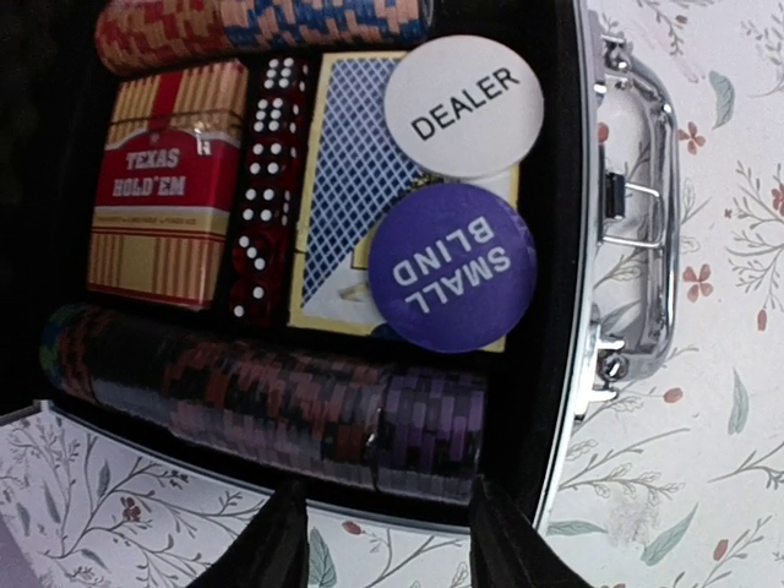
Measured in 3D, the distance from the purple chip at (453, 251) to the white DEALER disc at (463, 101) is 4.4 cm.
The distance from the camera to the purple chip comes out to 11.1 cm.
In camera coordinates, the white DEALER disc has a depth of 11.0 cm.
